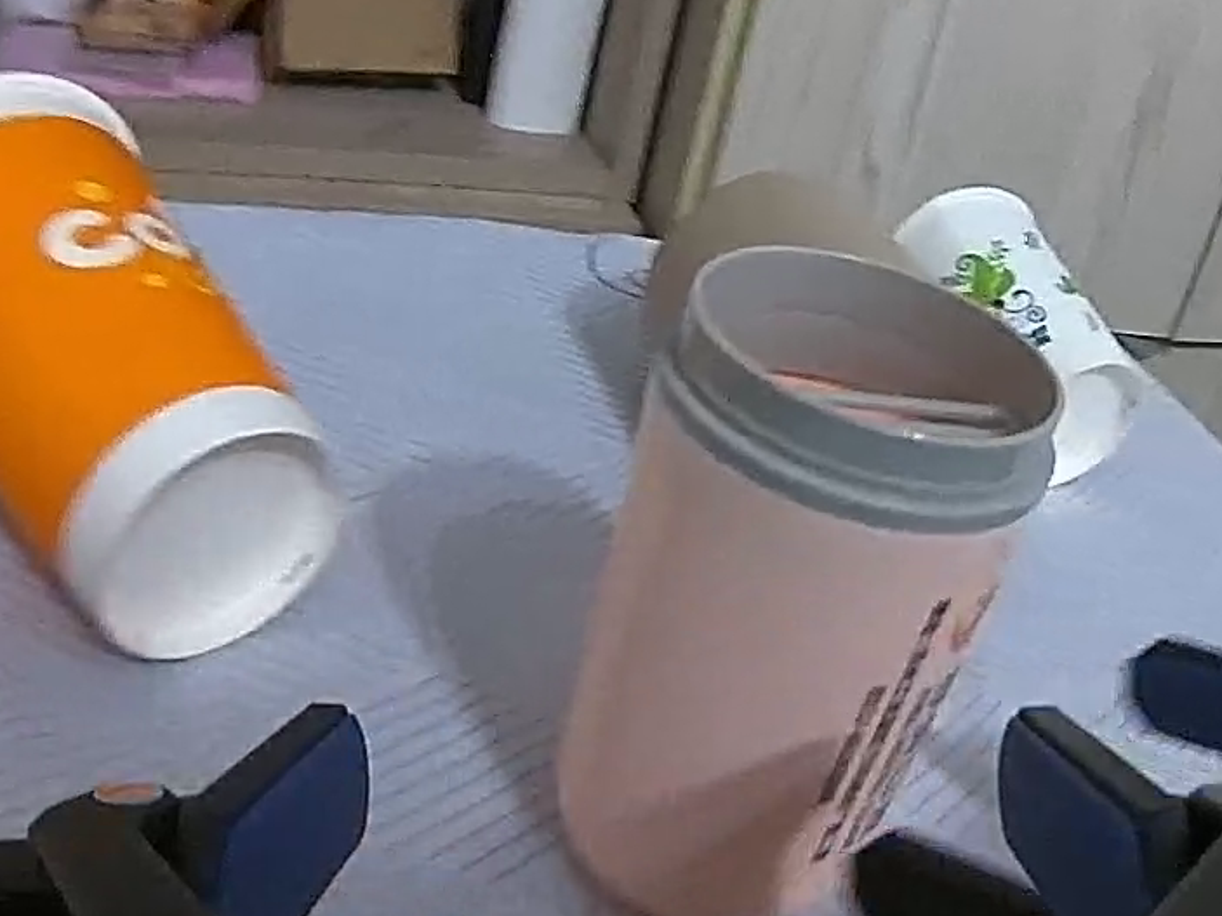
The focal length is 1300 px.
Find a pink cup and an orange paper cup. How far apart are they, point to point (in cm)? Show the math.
Pink cup: pixel (842, 454), depth ~ 17.0 cm
Orange paper cup: pixel (11, 258), depth ~ 25.0 cm
Gap across the image ~ 16.7 cm
Depth gap = 25.0 - 17.0 = 8.0 cm
Straight-line distance = sqrt(gap across the image**2 + depth gap**2) = sqrt(16.7**2 + 8.0**2) = 18.5 cm
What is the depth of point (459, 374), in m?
0.379
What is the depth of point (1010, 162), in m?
0.781
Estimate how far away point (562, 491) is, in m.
0.341
